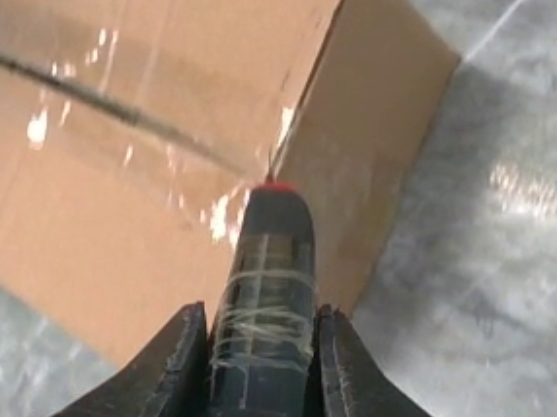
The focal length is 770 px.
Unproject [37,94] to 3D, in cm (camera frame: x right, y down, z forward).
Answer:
(-9.8, -4.6, 31.3)

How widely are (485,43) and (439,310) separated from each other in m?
0.116

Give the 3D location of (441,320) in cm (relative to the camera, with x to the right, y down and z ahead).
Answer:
(6.8, 4.7, 31.9)

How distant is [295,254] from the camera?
0.501 ft

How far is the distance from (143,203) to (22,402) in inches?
8.69

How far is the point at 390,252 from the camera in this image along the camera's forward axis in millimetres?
335

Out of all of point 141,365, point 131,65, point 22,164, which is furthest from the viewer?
point 22,164

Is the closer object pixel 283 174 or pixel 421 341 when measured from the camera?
pixel 283 174

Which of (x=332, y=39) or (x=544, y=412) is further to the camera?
(x=544, y=412)

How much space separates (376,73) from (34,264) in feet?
0.489

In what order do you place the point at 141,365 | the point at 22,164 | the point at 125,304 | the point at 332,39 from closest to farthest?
1. the point at 141,365
2. the point at 332,39
3. the point at 125,304
4. the point at 22,164

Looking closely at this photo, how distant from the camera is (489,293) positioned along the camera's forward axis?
310 millimetres

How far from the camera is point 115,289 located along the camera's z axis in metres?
0.271

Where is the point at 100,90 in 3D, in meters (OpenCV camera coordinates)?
(-0.068, -0.045, 0.297)

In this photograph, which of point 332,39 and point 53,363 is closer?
point 332,39

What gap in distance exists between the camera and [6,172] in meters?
0.315

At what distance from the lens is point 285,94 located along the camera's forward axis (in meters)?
0.246

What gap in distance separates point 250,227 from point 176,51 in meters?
0.135

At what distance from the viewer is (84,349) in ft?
1.362

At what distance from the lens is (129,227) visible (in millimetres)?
272

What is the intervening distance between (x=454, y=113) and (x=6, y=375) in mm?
293

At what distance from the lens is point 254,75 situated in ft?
0.837

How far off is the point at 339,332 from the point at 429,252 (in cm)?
20.3
